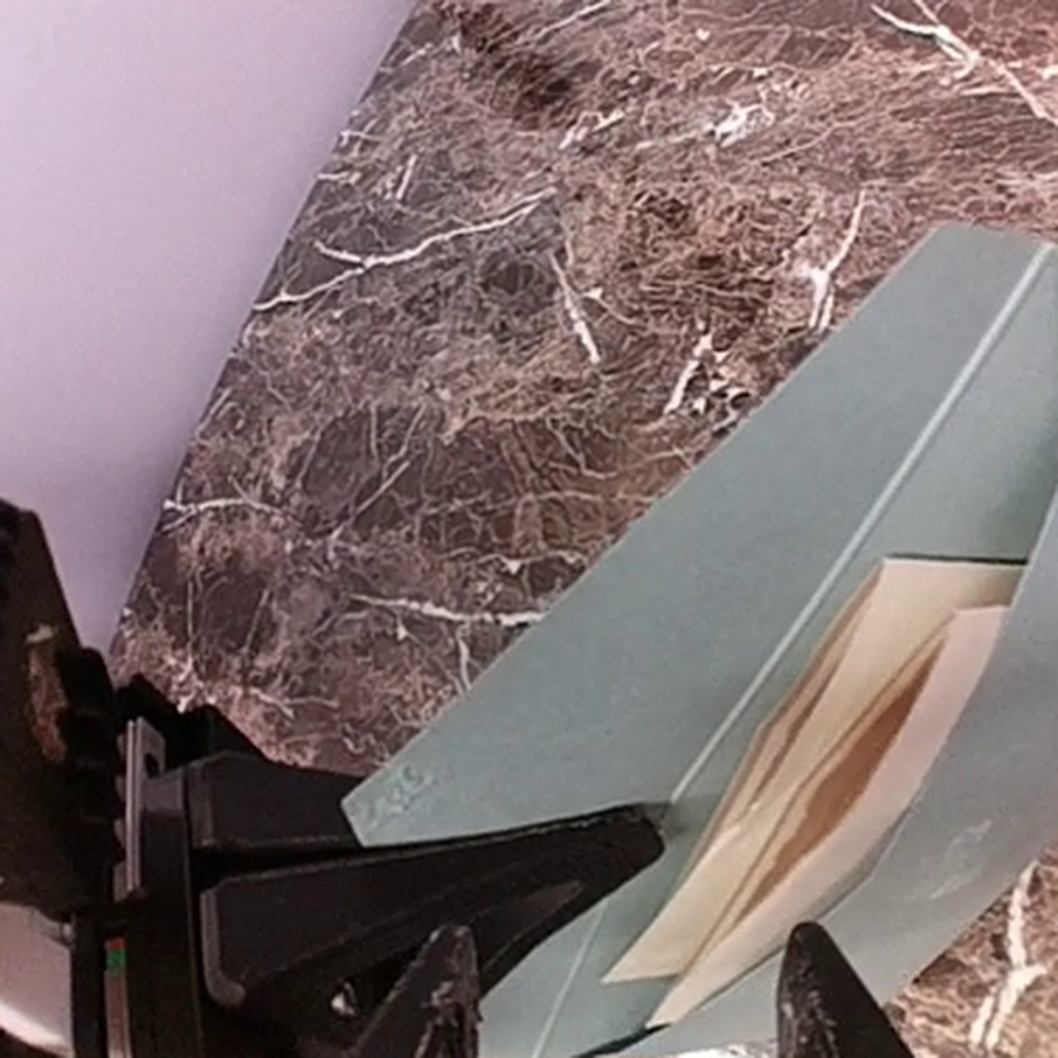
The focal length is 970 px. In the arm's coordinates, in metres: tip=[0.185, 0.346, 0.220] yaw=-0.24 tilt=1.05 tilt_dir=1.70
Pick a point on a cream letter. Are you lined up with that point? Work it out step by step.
Cream letter: pixel (837, 775)
Where the gripper would land if lowered straight down: (1009, 936)
Gap right in the image ≈ -0.001 m
Gap up in the image ≈ 0.032 m
Image right, in the arm's axes = (cos(yaw), sin(yaw)) = (cos(-0.24), sin(-0.24)) = (0.971, -0.238)
Image up, in the arm's axes = (-sin(yaw), cos(yaw)) = (0.238, 0.971)
Move = gap right · image right + gap up · image up = -0.001 · (0.971, -0.238) + 0.032 · (0.238, 0.971) = (0.007, 0.031) m
New position = tip + move = (0.185, 0.346) + (0.007, 0.031) = (0.192, 0.377) m
Length of the move = √(0.007² + 0.031²) = 0.032 m
Lined up (within 0.02 m)? 0.032 ≥ 0.02, so no
